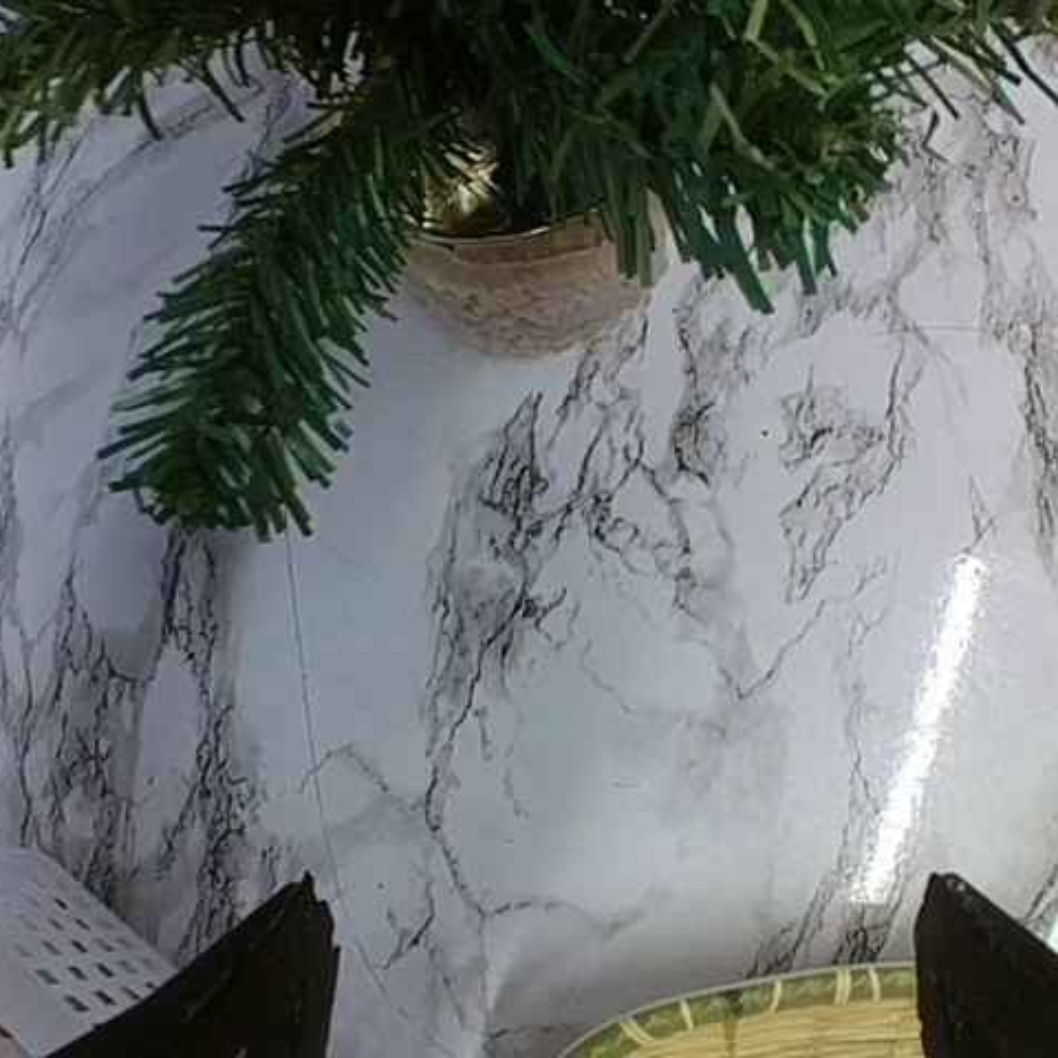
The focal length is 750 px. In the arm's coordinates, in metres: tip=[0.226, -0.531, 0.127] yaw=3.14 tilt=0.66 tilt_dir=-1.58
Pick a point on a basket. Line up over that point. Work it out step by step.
Basket: at (849, 1012)
Spot straight below the gripper: (622, 818)
Offset right in the picture ~ 0.060 m
Offset up in the picture ~ -0.055 m
Picture right, in the arm's axes = (cos(yaw), sin(yaw)) = (cos(3.14), sin(3.14)) = (-1.000, 0.002)
Picture up, in the arm's axes = (-sin(yaw), cos(yaw)) = (-0.002, -1.000)
Move = offset right * picture right + offset up * picture up = 0.060 * (-1.000, 0.002) + (-0.055) * (-0.002, -1.000) = (-0.060, 0.055) m
New position = tip + move = (0.226, -0.531) + (-0.060, 0.055) = (0.166, -0.476) m
Distance to move = sqrt((-0.060)**2 + 0.055**2) = 0.081 m
Already lined up (within 0.02 m)? 0.081 >= 0.02, so no
